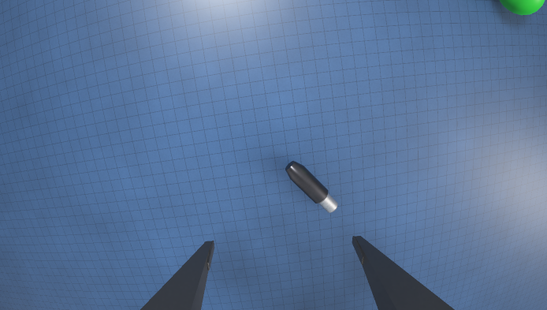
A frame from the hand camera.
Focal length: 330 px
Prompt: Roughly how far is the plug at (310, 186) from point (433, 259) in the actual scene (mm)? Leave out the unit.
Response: 144

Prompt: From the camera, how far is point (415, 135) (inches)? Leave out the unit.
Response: 9.0

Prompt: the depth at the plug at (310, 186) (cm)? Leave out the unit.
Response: 22.2

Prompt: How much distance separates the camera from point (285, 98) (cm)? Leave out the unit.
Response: 21.7

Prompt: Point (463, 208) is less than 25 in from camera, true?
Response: yes

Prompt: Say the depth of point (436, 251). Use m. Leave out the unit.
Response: 0.261

